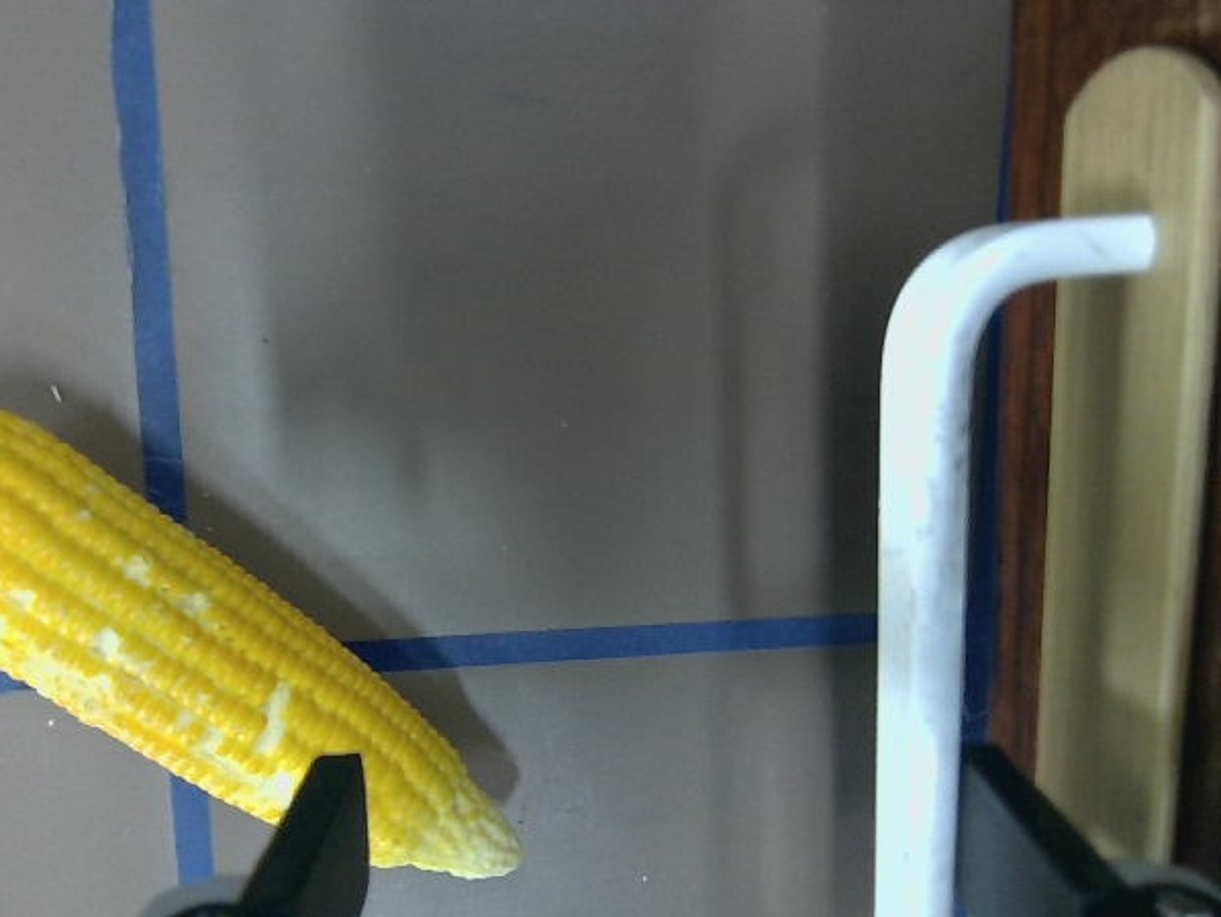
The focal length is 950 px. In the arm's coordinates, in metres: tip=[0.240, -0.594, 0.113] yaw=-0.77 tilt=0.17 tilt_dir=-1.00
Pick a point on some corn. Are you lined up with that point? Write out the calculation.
Corn: at (52, 570)
Spot straight below the gripper: (553, 569)
Error right in the picture ~ -0.117 m
Error up in the picture ~ 0.023 m
Picture right, in the arm's axes = (cos(yaw), sin(yaw)) = (cos(-0.77), sin(-0.77)) = (0.718, -0.696)
Picture up, in the arm's axes = (-sin(yaw), cos(yaw)) = (0.696, 0.718)
Move = error right * picture right + error up * picture up = -0.117 * (0.718, -0.696) + 0.023 * (0.696, 0.718) = (-0.068, 0.098) m
Goal = tip + move = (0.240, -0.594) + (-0.068, 0.098) = (0.172, -0.496) m
Distance to move = sqrt((-0.068)**2 + 0.098**2) = 0.119 m
Lined up (within 0.02 m)? 0.119 >= 0.02, so no
